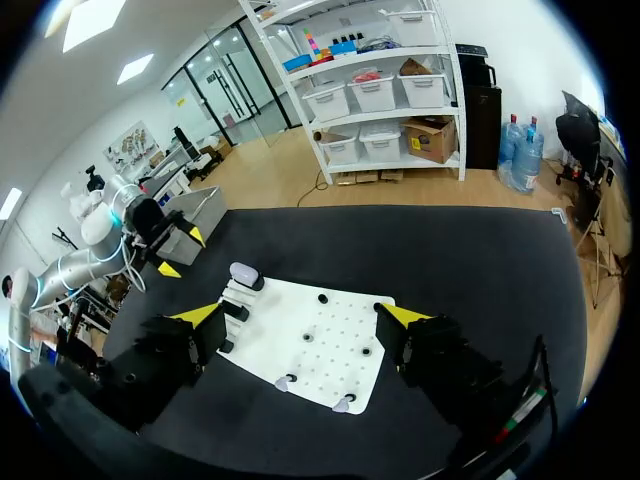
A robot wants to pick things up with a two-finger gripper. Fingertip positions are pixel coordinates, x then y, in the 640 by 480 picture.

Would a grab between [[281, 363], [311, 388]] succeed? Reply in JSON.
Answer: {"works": false, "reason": "slips"}

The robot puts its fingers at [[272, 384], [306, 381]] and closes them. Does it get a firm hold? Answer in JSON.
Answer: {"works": true}

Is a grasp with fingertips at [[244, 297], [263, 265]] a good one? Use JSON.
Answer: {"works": true}

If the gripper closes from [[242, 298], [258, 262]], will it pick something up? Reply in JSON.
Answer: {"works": true}

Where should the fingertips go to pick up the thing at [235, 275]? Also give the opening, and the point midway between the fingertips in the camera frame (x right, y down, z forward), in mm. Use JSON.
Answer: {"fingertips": [[243, 292], [256, 268]], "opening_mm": 48, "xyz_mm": [-97, 78, 339]}

